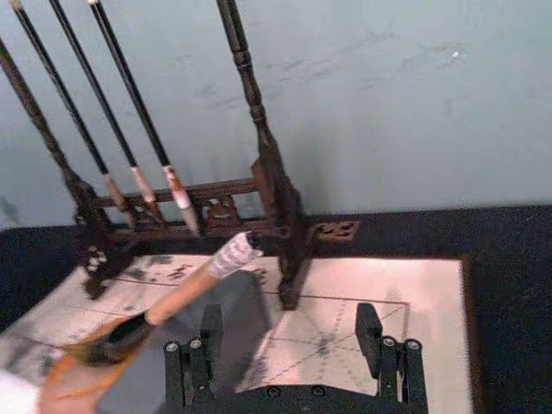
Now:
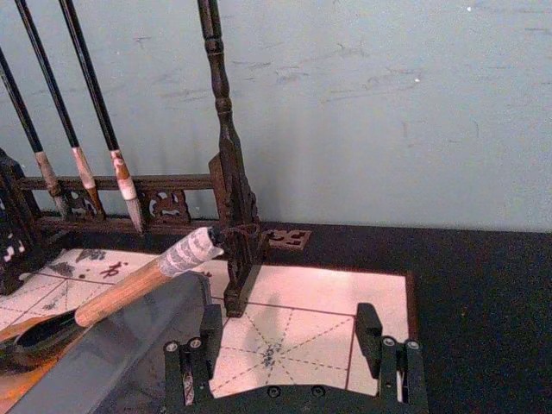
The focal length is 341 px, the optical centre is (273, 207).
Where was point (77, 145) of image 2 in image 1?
[135, 164]
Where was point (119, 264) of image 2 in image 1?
[183, 267]
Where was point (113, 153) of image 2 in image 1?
[166, 168]
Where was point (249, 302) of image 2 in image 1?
[302, 295]
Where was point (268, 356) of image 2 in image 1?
[323, 346]
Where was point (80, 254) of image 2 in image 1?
[150, 259]
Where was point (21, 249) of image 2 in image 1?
[101, 259]
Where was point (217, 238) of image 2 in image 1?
[256, 241]
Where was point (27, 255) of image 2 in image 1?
[106, 264]
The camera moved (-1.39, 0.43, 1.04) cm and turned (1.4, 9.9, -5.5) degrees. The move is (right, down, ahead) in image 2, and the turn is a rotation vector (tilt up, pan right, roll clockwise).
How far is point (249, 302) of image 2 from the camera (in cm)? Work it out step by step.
In image 1: (302, 295)
Lens distortion: small
With the camera's turn undone = (302, 295) rotated by (-1.4, -9.9, 5.5) degrees = (234, 304)
Disparity in x = 234 - 249 = -15 px
Pixels from centre = 234 - 273 = -39 px
Depth = (focal length * move right - pixels from centre * move ahead) / disparity = (341 * (-1.39) - (-39) * 1.04) / (-15) = (-473.99 - (-40.56)) / (-15) = -433.43 / (-15) = 28.9 cm
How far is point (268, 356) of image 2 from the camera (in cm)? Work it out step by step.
In image 1: (323, 346)
Lens distortion: small
With the camera's turn undone = (323, 346) rotated by (-1.4, -9.9, 5.5) degrees = (250, 356)
Disparity in x = 250 - 268 = -18 px
Pixels from centre = 250 - 273 = -23 px
Depth = (focal length * move right - pixels from centre * move ahead) / disparity = (341 * (-1.39) - (-23) * 1.04) / (-18) = (-473.99 - (-23.92)) / (-18) = -450.07 / (-18) = 25.0 cm
